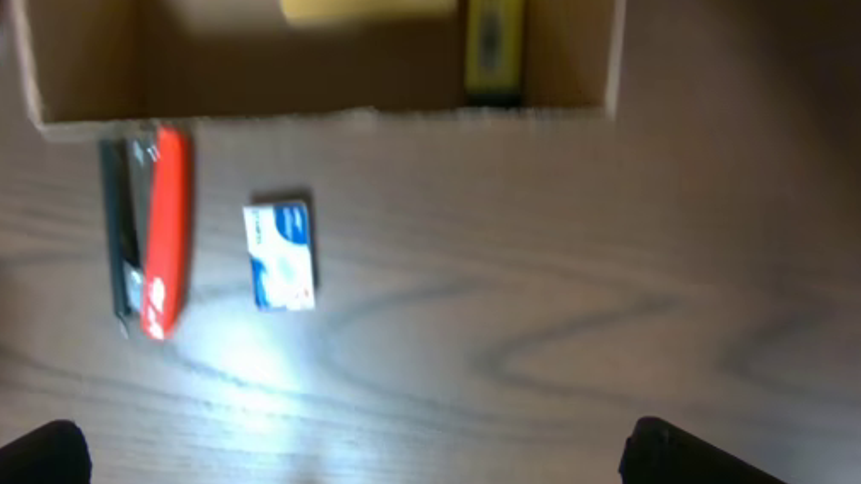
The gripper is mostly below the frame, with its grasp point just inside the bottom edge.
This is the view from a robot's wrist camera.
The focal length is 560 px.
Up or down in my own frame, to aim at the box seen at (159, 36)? Up
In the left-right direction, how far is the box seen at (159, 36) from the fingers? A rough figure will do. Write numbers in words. Left by nine centimetres
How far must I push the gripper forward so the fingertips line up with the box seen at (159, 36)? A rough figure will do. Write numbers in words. Twenty-one centimetres
